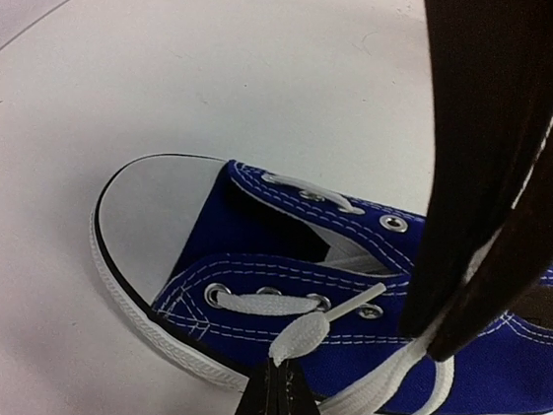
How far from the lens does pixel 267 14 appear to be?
0.297 m

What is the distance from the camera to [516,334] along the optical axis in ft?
0.336

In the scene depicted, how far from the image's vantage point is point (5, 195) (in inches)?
6.60

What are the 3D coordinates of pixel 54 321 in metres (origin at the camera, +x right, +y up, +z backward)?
(-0.109, -0.056, -0.133)

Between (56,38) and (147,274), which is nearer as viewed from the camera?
(147,274)

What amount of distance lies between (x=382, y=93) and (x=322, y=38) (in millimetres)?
85

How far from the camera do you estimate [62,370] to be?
0.400 ft

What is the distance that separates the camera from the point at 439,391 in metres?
0.096

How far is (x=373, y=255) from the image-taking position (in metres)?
0.104

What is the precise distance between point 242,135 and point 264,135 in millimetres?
13

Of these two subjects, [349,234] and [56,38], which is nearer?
[349,234]

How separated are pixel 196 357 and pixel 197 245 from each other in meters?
0.041

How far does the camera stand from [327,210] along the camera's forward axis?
0.112 m

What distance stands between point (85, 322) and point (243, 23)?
279 millimetres

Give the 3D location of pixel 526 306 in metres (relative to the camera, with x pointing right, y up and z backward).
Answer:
(0.097, -0.039, -0.102)

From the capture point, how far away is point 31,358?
122 millimetres

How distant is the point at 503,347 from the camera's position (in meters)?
0.102

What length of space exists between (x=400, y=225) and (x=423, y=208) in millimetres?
89

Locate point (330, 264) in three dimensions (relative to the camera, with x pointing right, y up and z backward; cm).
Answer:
(1.8, -1.9, -11.0)

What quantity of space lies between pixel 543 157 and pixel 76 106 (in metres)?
0.265

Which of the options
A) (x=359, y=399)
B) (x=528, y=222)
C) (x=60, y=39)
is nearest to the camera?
(x=528, y=222)

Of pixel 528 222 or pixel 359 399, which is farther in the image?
pixel 359 399

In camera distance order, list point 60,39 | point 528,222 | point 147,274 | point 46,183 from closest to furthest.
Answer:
point 528,222, point 147,274, point 46,183, point 60,39
